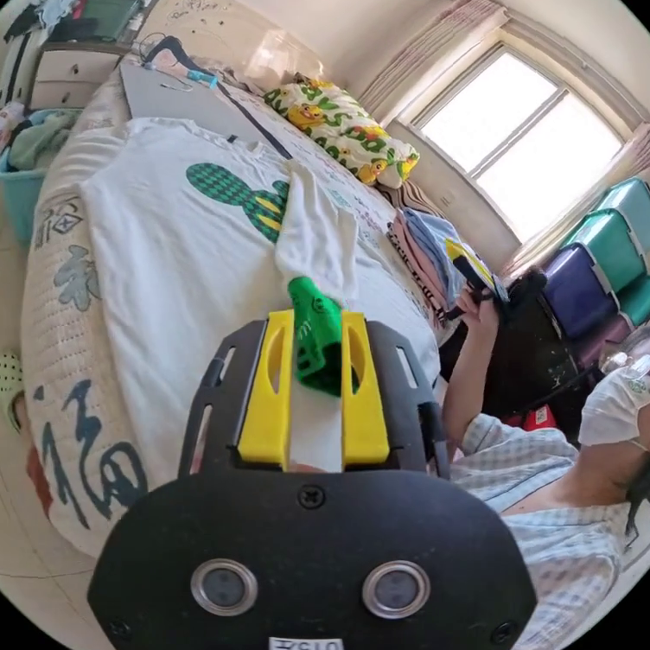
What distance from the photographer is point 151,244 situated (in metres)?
0.24

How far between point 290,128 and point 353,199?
35.32 inches

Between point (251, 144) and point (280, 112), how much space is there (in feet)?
4.37

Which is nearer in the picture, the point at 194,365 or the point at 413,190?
the point at 194,365

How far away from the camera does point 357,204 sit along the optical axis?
983mm

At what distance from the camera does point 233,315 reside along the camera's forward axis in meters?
0.27

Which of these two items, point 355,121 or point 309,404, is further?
point 355,121

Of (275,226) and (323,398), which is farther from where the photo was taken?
(275,226)

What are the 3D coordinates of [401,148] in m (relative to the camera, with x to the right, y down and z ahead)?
(0.602, -1.335, 1.493)

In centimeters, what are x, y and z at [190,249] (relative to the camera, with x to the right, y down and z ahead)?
(-17.4, -9.6, 27.4)

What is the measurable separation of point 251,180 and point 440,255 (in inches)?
29.06

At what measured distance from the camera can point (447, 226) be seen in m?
0.99

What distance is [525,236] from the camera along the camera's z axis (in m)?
1.66

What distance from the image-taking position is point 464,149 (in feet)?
6.10

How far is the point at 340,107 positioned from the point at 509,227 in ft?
5.74

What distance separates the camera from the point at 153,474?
5.41 inches

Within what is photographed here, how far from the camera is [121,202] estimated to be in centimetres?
22.8

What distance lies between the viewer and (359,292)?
19.68 inches

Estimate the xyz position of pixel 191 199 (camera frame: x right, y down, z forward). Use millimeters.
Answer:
(-216, -200, 321)

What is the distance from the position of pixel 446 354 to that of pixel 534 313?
626mm

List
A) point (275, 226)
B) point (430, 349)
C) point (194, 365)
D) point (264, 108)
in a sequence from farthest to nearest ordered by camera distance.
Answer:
1. point (264, 108)
2. point (430, 349)
3. point (275, 226)
4. point (194, 365)

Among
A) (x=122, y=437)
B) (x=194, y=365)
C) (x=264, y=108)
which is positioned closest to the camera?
(x=122, y=437)

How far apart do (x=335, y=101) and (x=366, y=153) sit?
609mm
